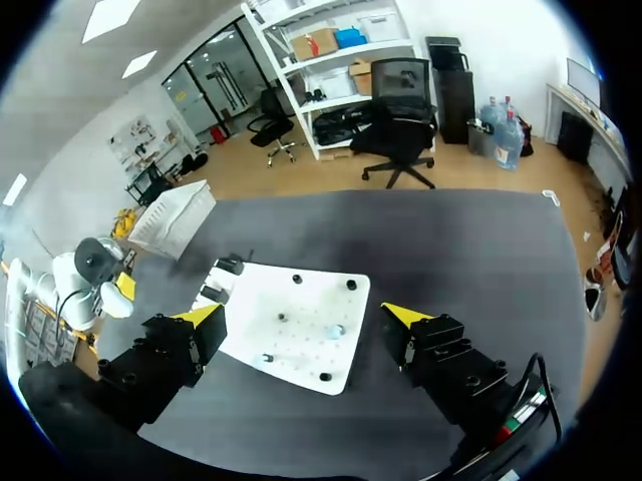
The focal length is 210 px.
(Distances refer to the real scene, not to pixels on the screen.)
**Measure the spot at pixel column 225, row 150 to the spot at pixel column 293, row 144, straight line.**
1.90 m.

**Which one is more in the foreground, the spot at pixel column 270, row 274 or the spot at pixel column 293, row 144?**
The spot at pixel column 270, row 274.

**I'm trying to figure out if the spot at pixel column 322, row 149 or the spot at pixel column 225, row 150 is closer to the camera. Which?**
The spot at pixel column 322, row 149.

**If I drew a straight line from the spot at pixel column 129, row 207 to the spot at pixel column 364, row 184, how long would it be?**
4.24 m.

